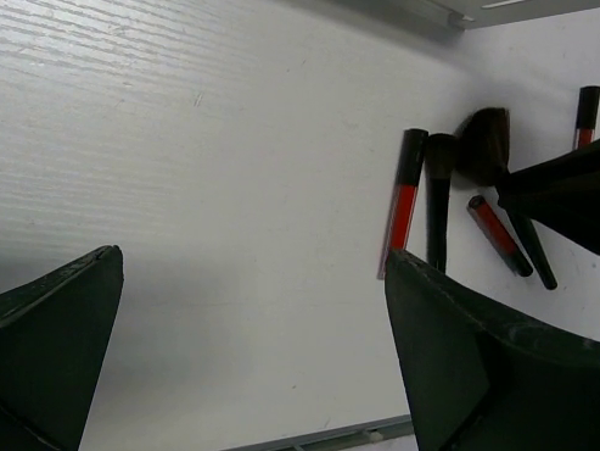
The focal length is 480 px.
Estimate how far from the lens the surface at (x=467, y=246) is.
Roughly 0.394 meters from the viewpoint.

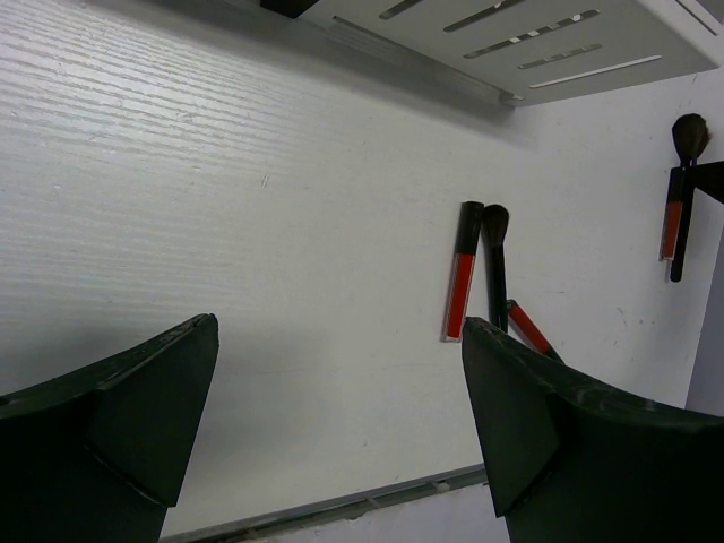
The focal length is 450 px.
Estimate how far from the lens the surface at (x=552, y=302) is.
Roughly 0.405 meters from the viewpoint.

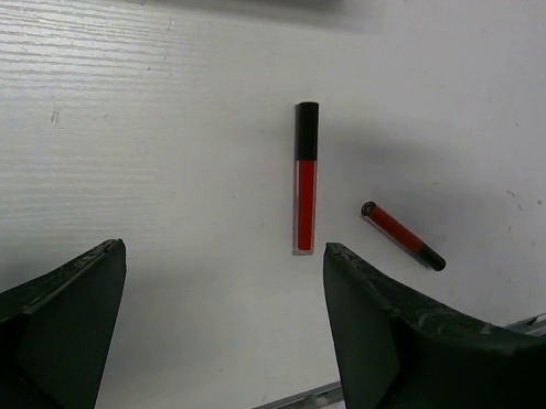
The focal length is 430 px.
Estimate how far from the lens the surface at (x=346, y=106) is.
Roughly 0.317 meters from the viewpoint.

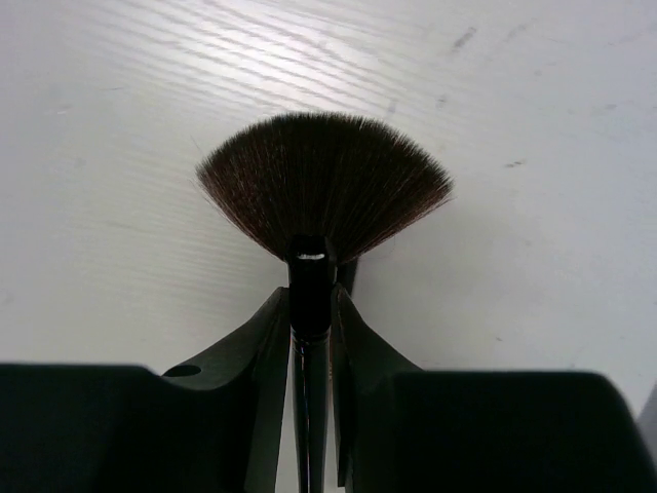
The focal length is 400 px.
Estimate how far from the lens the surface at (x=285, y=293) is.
Roughly 0.137 meters from the viewpoint.

